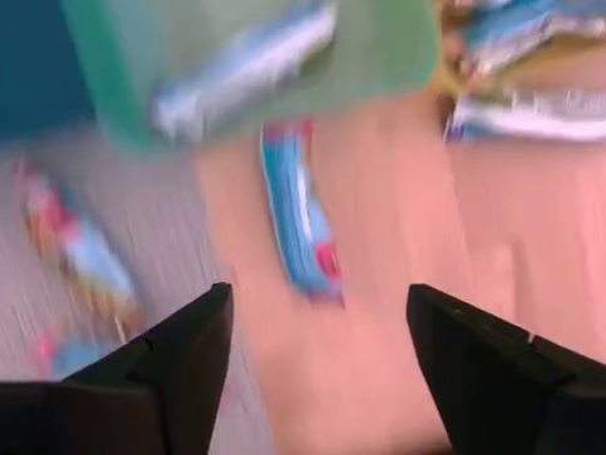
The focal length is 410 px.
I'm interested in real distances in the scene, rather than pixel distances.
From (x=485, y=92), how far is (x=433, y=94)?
0.111 ft

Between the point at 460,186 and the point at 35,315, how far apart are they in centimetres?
31.8

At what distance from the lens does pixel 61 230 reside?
25.1 centimetres

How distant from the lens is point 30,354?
28.1cm

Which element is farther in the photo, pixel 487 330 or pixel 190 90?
pixel 190 90

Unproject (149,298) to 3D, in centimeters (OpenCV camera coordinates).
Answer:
(-11.0, 5.1, 28.6)

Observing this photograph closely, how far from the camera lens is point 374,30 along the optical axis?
0.899ft

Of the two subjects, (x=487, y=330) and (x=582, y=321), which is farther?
(x=582, y=321)

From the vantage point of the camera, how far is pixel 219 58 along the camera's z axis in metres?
0.270

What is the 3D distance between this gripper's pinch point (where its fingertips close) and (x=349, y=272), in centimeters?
19.6

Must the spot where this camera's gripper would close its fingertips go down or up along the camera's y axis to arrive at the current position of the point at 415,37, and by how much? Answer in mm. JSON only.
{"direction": "up", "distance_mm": 127}

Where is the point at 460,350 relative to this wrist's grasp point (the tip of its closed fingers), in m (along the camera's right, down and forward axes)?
(0.026, 0.005, -0.027)

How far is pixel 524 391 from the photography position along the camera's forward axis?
65mm

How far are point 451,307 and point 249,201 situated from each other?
0.211m

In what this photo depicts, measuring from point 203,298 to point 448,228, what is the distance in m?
0.252

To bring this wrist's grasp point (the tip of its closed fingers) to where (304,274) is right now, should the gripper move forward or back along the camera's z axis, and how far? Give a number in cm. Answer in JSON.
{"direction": "forward", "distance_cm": 17.2}

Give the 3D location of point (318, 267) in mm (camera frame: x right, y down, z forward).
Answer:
(10, 27, 280)

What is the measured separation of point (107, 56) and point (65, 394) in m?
0.279

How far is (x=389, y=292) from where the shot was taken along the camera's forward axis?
30.9 centimetres

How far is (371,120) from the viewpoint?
28.9 cm

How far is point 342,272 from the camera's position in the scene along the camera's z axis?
302 millimetres

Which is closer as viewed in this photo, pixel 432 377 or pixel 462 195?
pixel 432 377

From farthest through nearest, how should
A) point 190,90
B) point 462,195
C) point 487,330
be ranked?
point 462,195
point 190,90
point 487,330

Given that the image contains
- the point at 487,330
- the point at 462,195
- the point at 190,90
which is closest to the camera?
the point at 487,330

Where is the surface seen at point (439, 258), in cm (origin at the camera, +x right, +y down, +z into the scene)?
(10.2, 2.3, 31.0)

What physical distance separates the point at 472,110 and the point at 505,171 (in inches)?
2.36

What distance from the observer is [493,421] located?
0.073 metres
